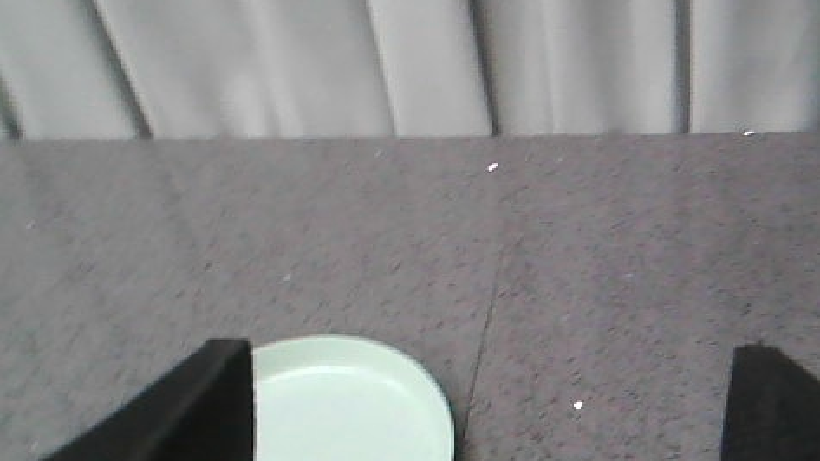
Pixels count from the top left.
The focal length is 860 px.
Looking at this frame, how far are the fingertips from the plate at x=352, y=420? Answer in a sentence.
Measured from the fingertips, the plate at x=352, y=420 is 416 mm away.

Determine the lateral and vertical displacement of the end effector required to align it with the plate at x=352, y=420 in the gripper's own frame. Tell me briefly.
It's 79 mm to the left and 243 mm down.

